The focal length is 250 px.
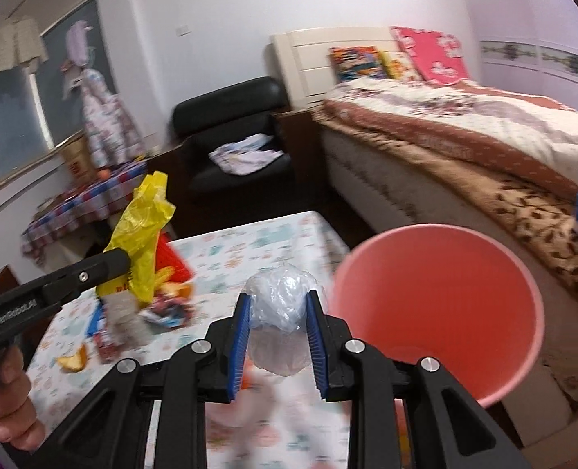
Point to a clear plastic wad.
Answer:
(281,317)

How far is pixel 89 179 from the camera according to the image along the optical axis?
1293mm

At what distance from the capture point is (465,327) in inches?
10.43

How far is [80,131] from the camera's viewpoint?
1390 millimetres

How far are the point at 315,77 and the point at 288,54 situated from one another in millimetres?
258

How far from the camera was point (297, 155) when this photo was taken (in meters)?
1.229

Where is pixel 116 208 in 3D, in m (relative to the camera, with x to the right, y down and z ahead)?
(-0.985, -0.148, 1.198)

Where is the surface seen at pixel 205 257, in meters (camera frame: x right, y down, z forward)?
(-0.132, 0.036, 0.386)

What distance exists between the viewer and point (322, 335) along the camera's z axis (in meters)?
0.085

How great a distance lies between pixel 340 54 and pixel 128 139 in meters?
1.613

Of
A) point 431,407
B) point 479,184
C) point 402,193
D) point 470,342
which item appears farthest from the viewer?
point 402,193

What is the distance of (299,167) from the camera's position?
1.260m

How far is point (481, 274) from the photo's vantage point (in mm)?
236

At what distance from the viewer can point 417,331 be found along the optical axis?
31.4 cm

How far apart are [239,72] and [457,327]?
1.921 metres

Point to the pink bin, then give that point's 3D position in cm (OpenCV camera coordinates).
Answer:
[436, 304], at (20.5, 9.7, 29.7)

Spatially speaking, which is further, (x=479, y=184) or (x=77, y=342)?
(x=479, y=184)

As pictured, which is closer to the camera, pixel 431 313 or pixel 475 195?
pixel 431 313

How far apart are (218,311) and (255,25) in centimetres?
195.6

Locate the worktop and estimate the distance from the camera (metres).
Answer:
[276,235], 0.387 metres
